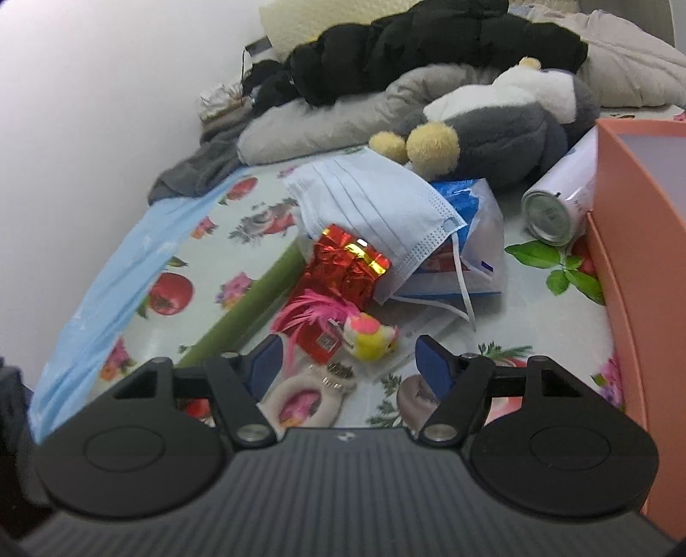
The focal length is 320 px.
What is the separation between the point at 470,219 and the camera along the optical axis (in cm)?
19.7

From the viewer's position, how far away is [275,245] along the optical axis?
398 mm

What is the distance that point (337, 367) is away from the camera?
23.6cm

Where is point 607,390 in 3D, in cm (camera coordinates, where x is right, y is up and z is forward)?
(17.1, -8.3, 14.6)

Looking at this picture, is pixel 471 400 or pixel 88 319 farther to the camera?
pixel 88 319

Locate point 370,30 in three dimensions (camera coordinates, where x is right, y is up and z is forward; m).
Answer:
(0.045, 0.491, 0.533)

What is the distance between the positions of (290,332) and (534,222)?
0.778 feet

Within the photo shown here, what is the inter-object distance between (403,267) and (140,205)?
1.502m

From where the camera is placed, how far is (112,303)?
0.453 metres

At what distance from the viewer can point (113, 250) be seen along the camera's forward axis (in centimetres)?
114.1

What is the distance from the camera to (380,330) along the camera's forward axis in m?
0.210

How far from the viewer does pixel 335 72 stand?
0.539 meters

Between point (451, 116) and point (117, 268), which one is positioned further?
point (117, 268)

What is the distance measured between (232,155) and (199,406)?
0.613m

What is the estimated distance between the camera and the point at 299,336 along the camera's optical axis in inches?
9.82

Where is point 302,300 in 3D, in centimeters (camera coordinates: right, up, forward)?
(-3.5, -2.8, 24.2)

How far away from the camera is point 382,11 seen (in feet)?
4.237

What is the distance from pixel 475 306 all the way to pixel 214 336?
0.237m

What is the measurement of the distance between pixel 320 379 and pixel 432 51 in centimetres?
50.9

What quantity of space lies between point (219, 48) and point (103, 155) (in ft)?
3.164

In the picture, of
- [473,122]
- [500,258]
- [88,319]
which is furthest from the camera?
[88,319]

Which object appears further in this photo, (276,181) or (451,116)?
(276,181)

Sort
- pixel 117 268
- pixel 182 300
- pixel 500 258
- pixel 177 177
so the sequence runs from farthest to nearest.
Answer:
pixel 177 177 > pixel 117 268 > pixel 182 300 > pixel 500 258
